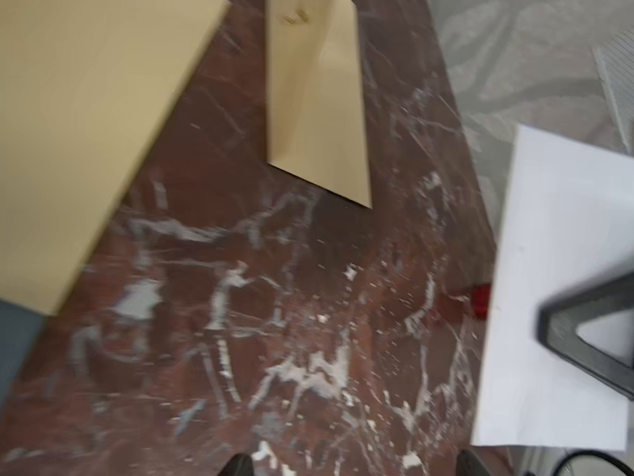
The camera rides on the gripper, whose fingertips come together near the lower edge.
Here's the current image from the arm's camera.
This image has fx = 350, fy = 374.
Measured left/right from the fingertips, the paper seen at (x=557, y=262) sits 8.6cm right.
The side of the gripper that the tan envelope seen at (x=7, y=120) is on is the left.
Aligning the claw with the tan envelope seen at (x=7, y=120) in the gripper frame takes 13.9cm left and 7.5cm up.
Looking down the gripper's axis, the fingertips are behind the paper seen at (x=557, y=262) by 7.4cm.
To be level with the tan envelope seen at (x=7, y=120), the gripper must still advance 8.8cm.
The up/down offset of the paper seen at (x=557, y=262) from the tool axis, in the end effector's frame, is 2.3cm up.
